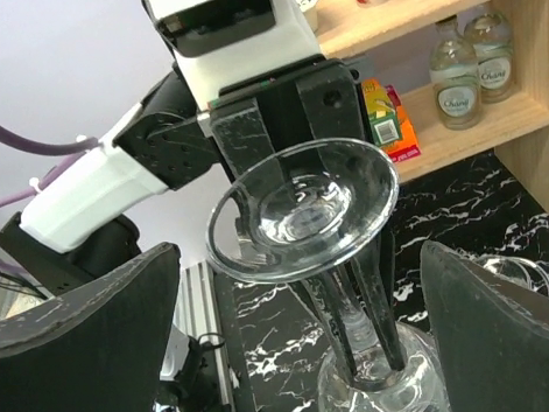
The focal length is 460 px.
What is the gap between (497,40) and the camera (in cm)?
61.5

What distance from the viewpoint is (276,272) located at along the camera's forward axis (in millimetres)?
142

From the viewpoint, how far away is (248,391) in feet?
2.451

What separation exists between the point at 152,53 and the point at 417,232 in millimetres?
557

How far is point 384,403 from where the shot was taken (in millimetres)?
187

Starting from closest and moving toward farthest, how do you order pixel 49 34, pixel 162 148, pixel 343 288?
pixel 343 288
pixel 162 148
pixel 49 34

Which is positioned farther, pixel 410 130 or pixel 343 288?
pixel 410 130

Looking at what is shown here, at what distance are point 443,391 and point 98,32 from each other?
0.695 metres

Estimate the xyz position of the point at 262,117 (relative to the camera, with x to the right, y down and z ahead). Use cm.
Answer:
(-0.5, -3.8, 19.4)

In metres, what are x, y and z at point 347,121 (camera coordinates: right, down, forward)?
(0.030, -0.034, 0.185)

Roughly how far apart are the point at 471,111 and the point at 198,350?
0.539 meters

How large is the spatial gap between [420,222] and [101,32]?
631 millimetres

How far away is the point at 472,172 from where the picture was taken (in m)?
0.891

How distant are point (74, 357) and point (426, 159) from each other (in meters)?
0.629

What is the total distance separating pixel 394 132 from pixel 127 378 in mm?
562

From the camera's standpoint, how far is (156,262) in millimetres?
130

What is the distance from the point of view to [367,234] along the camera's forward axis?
0.444 feet

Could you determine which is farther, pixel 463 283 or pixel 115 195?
pixel 115 195

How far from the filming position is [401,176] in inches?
25.50

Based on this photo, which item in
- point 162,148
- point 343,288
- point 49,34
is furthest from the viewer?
point 49,34

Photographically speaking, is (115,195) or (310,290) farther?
(115,195)

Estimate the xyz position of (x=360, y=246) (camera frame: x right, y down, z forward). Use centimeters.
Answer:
(2.6, 1.2, 13.4)

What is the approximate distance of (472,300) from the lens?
0.330 feet
